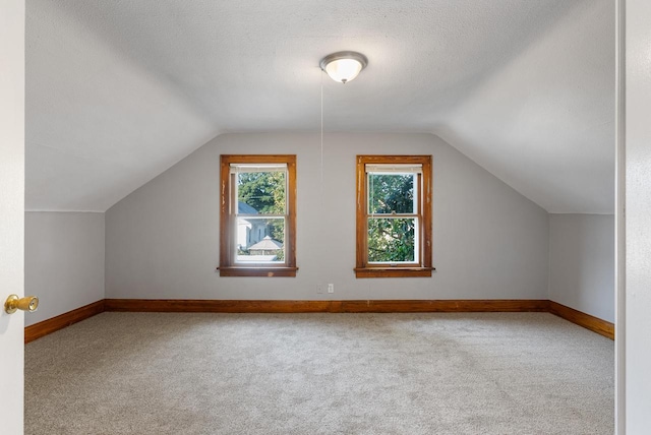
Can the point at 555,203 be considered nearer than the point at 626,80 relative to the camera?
No

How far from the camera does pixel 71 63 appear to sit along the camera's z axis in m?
2.11

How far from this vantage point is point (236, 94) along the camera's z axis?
3.09 meters

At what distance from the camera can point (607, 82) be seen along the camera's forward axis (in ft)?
6.92

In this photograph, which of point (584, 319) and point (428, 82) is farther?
point (584, 319)

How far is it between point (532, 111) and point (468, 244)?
6.80ft

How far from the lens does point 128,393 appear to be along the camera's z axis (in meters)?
2.35

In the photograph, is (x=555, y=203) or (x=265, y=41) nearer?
(x=265, y=41)

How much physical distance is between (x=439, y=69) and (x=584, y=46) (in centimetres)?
90

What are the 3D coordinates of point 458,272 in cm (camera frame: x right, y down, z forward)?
(172, 72, 445)

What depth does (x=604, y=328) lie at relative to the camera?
3.53m

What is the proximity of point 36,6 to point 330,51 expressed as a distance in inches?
63.6

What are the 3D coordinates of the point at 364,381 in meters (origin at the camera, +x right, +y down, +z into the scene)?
(0.29, 1.22, 2.54)

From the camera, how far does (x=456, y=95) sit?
3121mm

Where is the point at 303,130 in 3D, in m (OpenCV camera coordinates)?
(-0.28, -1.11, 4.36)

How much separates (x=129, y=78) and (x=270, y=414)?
2540 mm

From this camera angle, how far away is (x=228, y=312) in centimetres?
438

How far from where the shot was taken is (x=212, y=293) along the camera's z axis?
14.5ft

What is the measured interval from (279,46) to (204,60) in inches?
22.9

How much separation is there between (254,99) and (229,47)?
0.96 meters

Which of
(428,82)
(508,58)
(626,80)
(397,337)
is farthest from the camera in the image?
(397,337)

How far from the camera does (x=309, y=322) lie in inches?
157

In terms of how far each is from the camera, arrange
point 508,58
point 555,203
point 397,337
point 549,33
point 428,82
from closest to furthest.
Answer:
point 549,33 → point 508,58 → point 428,82 → point 397,337 → point 555,203
